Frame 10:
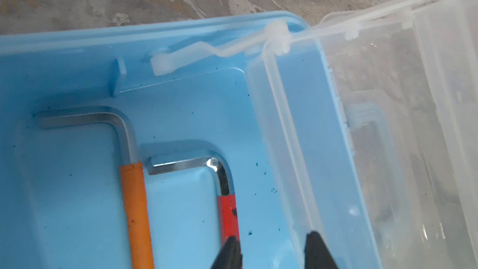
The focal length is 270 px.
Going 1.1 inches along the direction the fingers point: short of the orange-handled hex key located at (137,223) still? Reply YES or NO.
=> YES.
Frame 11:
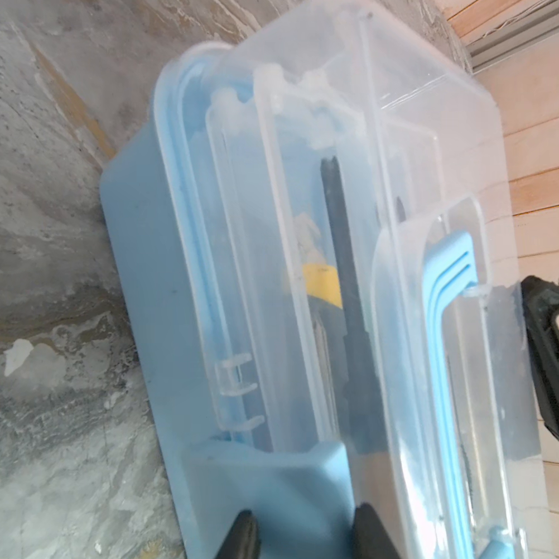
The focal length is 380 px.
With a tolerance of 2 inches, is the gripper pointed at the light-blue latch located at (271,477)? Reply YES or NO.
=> YES.
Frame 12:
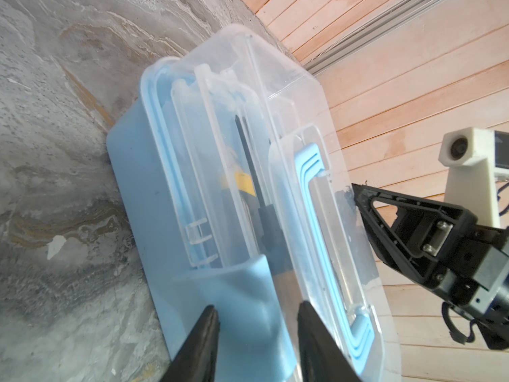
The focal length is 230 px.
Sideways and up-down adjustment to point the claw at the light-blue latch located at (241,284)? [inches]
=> Move the gripper 0.2 inches left and 0.6 inches up.
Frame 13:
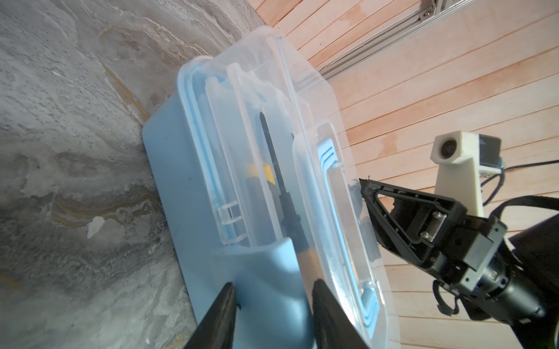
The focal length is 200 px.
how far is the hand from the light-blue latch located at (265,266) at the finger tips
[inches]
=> 0.7 inches in a straight line.
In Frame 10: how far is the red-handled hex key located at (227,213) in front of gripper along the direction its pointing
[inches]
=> Approx. 2.4 inches.
